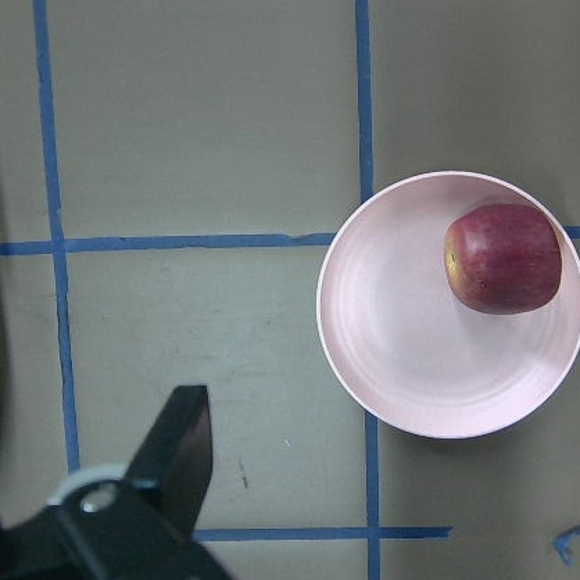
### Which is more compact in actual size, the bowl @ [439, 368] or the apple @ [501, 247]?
The apple

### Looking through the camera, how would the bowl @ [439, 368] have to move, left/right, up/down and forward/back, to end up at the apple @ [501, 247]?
Right 29 millimeters / up 94 millimeters / back 84 millimeters

